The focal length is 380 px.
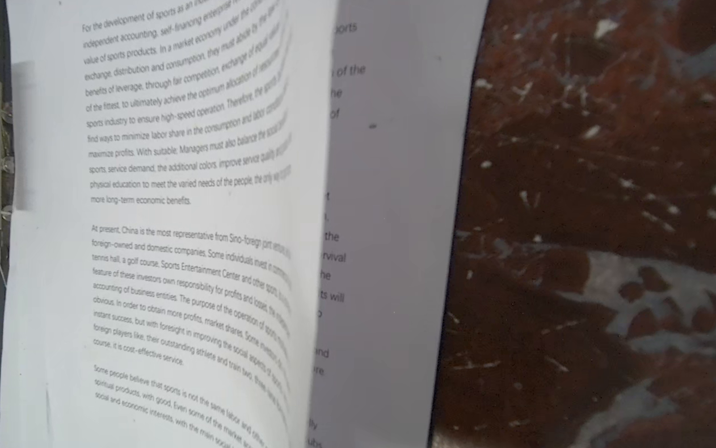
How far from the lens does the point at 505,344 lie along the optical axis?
0.122 m

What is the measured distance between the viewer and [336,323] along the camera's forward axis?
0.133 meters

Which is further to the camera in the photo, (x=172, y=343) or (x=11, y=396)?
(x=11, y=396)

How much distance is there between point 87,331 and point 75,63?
0.120 metres

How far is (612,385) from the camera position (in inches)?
4.54

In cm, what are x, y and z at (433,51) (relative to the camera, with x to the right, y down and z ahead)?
(2.1, -4.8, 12.6)

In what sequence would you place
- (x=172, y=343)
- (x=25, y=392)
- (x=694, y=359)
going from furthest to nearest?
1. (x=25, y=392)
2. (x=172, y=343)
3. (x=694, y=359)

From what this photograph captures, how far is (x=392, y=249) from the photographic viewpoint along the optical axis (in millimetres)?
129

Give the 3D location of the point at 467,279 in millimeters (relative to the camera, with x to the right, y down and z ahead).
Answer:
(32, 16, 125)

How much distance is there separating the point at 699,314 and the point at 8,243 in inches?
11.15

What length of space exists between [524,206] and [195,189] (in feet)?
0.381

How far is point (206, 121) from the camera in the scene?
0.482ft

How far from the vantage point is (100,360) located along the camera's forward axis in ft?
0.533

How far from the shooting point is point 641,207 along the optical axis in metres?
0.115

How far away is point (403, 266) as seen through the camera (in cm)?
12.7

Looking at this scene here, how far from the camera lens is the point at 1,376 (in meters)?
0.185

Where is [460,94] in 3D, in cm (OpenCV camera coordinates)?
(2.8, -3.5, 12.4)

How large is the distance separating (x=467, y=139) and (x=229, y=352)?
11.2cm

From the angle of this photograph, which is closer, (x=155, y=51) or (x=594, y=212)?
(x=594, y=212)

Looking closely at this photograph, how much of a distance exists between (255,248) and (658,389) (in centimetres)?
12.4

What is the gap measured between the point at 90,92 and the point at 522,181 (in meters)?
0.180

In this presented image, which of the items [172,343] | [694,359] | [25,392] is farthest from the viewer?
[25,392]

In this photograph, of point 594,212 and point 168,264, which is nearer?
point 594,212
